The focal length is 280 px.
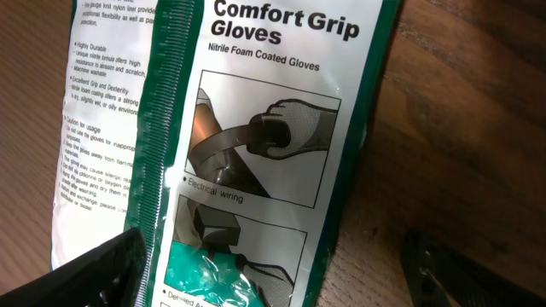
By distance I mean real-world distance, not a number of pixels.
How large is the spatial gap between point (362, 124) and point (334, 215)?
0.03 m

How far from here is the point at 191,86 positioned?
102 mm

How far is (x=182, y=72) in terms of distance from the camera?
0.337ft

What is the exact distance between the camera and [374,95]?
0.10 meters

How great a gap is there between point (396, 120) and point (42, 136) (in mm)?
175

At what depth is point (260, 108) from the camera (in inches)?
3.79

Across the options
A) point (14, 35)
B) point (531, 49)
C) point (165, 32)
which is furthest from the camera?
point (14, 35)

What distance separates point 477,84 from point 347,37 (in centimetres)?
4.3

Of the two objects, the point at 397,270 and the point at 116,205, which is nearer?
the point at 397,270

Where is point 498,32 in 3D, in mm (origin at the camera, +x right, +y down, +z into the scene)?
(69, -36, 83)

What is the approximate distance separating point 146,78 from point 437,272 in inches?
4.58

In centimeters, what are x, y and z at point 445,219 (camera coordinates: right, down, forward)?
(5.8, 2.2, 9.2)

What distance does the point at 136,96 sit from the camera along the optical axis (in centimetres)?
11.0

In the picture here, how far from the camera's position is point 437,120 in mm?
90

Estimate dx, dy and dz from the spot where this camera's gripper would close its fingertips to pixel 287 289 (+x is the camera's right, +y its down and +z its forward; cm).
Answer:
(0.6, 1.7, 0.9)

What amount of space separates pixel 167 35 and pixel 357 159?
0.276 feet

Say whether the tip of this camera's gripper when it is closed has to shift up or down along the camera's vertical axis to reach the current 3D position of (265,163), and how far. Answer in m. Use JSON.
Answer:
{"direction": "up", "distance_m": 0.031}

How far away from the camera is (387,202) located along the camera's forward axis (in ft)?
0.32

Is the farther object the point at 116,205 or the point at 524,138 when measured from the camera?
the point at 116,205

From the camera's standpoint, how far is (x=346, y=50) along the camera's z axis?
0.297 feet

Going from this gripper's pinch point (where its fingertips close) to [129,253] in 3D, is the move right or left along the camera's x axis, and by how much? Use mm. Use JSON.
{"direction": "left", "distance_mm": 40}

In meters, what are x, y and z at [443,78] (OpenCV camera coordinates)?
(0.056, -0.024, 0.089)

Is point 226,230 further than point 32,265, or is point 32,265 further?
point 32,265

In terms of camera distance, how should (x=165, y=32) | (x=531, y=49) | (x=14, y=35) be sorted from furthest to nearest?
1. (x=14, y=35)
2. (x=165, y=32)
3. (x=531, y=49)

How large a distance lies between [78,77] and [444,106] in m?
0.15

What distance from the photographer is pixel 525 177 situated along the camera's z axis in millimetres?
84

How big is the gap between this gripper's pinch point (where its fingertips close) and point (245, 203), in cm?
2.0
